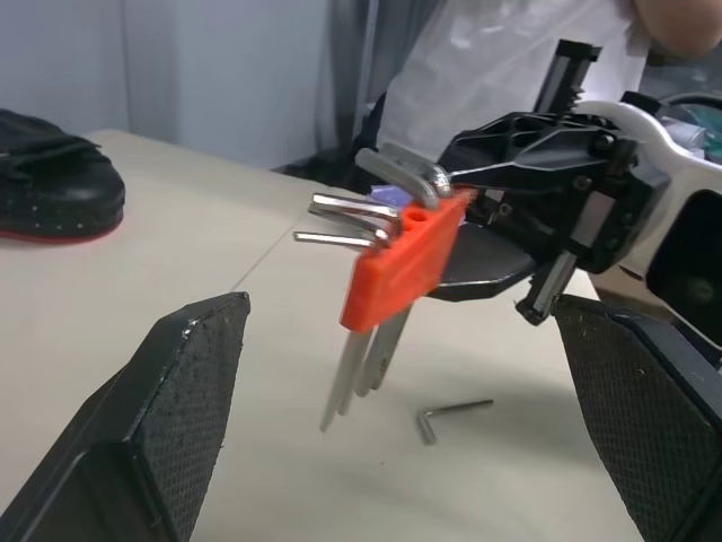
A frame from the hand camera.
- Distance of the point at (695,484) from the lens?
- 0.061 m.
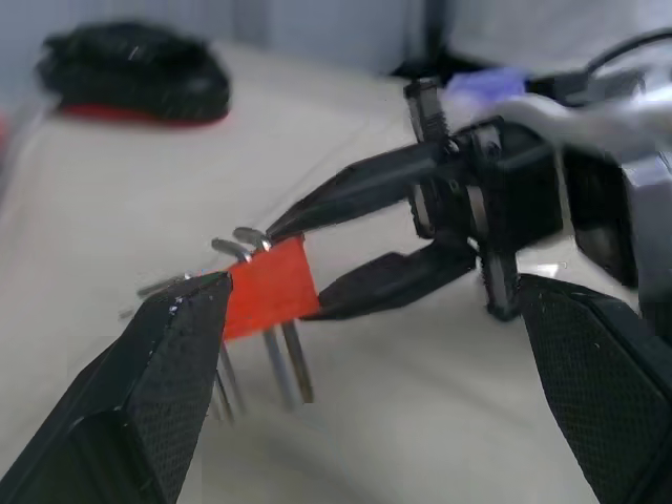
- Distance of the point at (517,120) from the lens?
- 0.145 m.
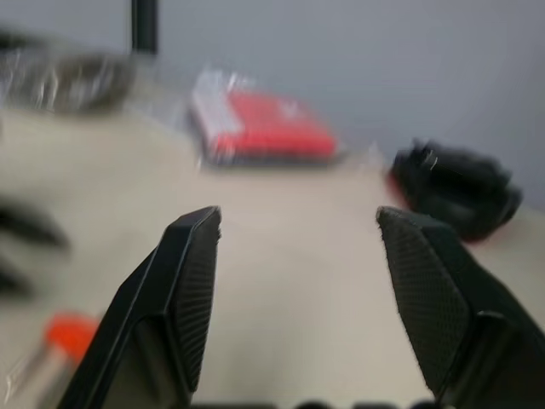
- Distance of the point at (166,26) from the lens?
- 0.921 m.
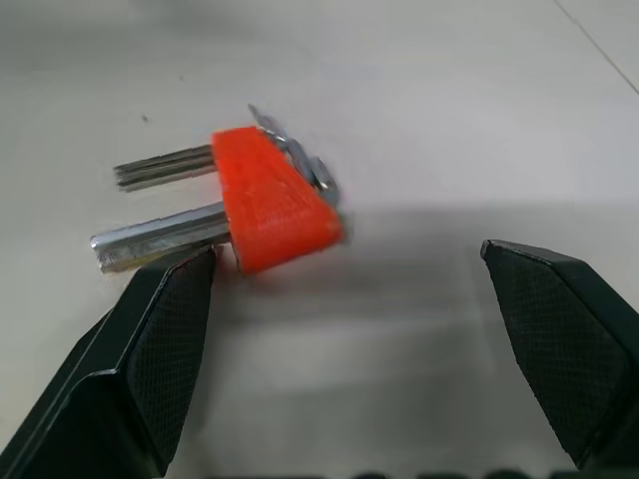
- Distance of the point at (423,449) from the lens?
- 0.085 m.
